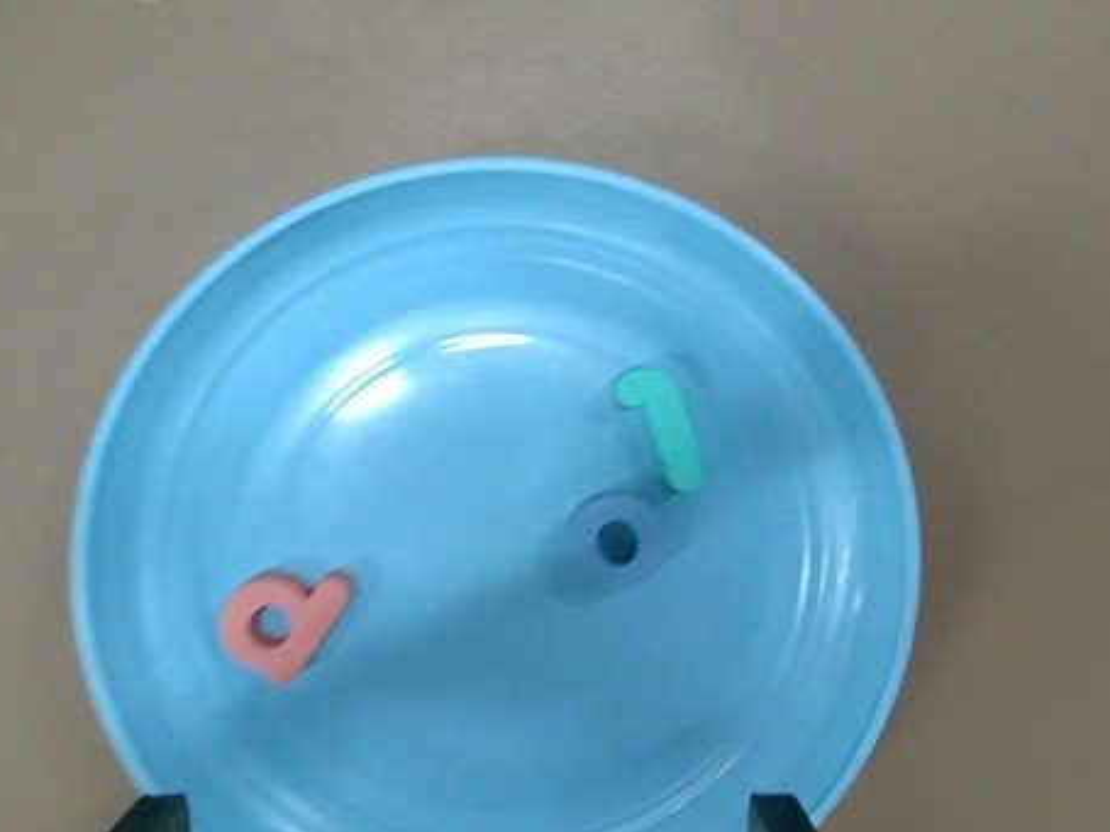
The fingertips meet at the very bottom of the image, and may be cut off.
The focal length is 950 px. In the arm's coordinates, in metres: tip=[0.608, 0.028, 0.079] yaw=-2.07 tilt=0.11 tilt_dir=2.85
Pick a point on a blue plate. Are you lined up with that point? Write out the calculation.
Blue plate: pixel (581, 652)
Where the gripper would land: (484, 642)
Gap right in the picture: about 0.025 m
Gap up in the picture: about -0.004 m
Picture right, in the arm's axes = (cos(yaw), sin(yaw)) = (cos(-2.07), sin(-2.07)) = (-0.479, -0.878)
Picture up, in the arm's axes = (-sin(yaw), cos(yaw)) = (0.878, -0.479)
Move = gap right * picture right + gap up * picture up = 0.025 * (-0.479, -0.878) + (-0.004) * (0.878, -0.479) = (-0.015, -0.020) m
Goal = tip + move = (0.608, 0.028) + (-0.015, -0.020) = (0.593, 0.008) m
Length of the move = sqrt((-0.015)^2 + (-0.020)^2) = 0.025 m
Lined up (within 0.02 m)? 0.025 >= 0.02, so no
